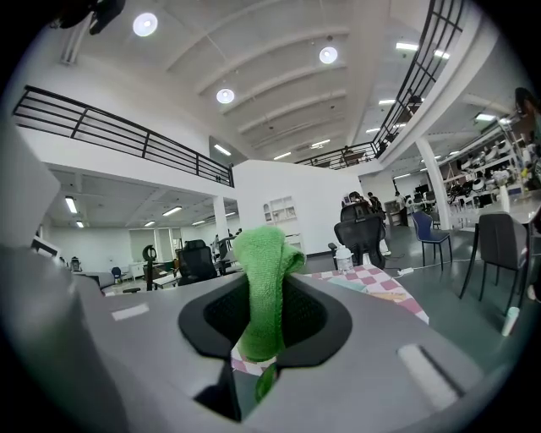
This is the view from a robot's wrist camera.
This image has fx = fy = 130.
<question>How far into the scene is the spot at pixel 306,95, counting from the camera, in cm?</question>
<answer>441.6 cm</answer>
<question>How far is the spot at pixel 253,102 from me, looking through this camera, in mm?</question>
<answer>4478 mm</answer>
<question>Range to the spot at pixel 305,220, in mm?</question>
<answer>3548 mm</answer>
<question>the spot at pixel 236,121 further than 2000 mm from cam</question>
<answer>Yes</answer>
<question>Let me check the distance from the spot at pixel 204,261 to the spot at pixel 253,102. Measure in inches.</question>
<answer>239.2 in</answer>
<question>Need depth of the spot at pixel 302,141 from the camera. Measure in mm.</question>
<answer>7309 mm</answer>
